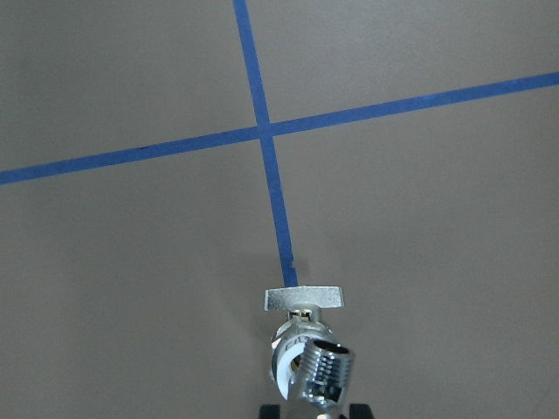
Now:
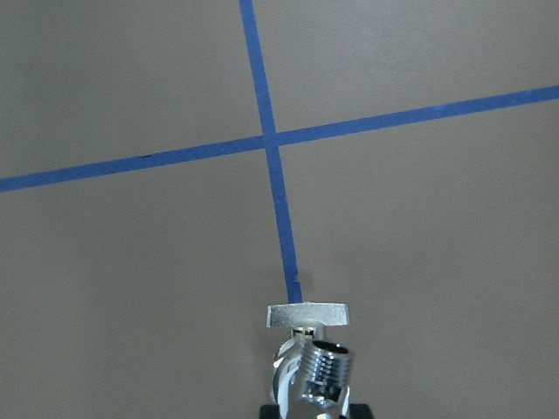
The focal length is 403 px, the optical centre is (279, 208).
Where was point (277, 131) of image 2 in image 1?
[271, 122]
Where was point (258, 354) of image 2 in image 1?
[256, 337]
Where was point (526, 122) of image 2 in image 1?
[511, 110]
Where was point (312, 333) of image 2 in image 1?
[308, 314]
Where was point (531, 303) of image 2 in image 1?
[517, 284]
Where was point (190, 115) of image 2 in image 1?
[186, 107]
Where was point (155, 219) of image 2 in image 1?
[153, 209]
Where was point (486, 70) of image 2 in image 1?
[473, 60]
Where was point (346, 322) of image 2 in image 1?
[340, 304]
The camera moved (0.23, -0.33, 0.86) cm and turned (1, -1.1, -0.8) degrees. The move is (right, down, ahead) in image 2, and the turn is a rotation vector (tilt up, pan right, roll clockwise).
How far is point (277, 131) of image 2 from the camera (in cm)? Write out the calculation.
Same point in image 1: (271, 122)
Lens distortion: small
Without the rotation = (271, 122) rotated by (-1, 1.1, 0.8) degrees = (280, 129)
Shift in x = 280 − 277 = 3 px, too small to triangulate
Depth ≈ 29.8 cm
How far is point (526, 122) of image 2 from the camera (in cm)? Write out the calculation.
Same point in image 1: (511, 110)
Lens distortion: small
Without the rotation = (511, 110) rotated by (-1, 1.1, 0.8) degrees = (522, 120)
Shift in x = 522 − 526 = -4 px, too small to triangulate
Depth ≈ 29.1 cm
